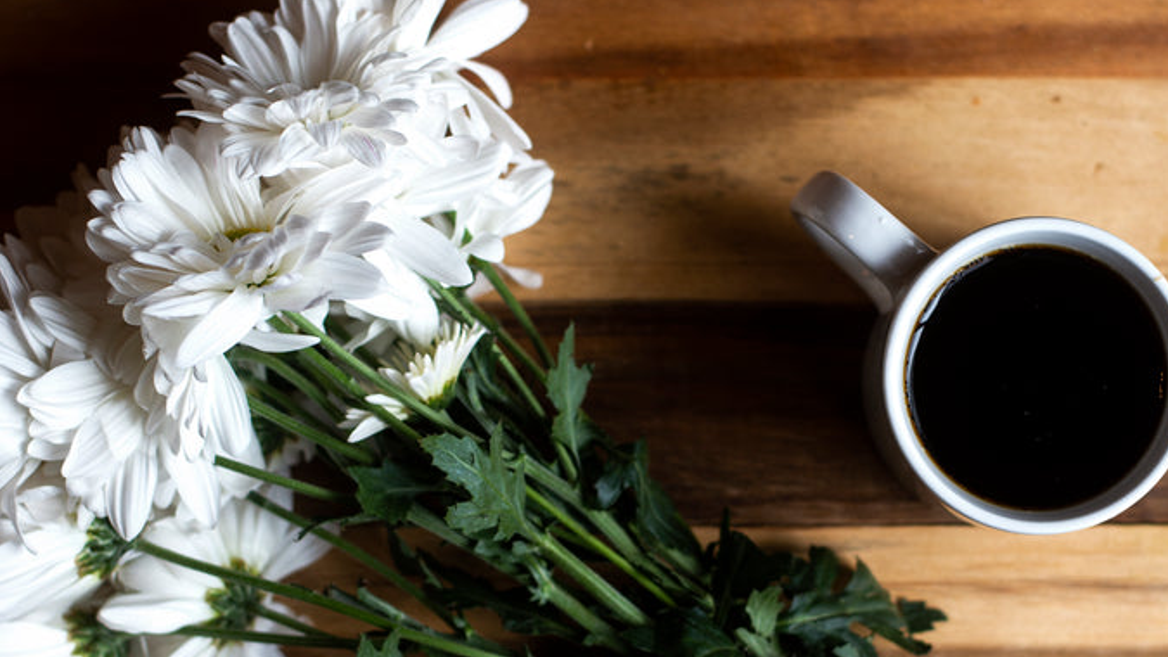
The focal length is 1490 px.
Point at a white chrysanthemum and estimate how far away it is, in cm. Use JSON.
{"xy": [353, 63], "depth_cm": 36.9}
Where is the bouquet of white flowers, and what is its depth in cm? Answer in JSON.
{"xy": [404, 464], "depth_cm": 41.5}
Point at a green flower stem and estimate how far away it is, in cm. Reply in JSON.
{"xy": [391, 623], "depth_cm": 38.4}
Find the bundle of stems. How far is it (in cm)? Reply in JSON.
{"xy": [616, 611], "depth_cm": 42.4}
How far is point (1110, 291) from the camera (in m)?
0.418
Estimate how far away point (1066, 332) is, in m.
0.420
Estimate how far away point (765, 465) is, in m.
0.469
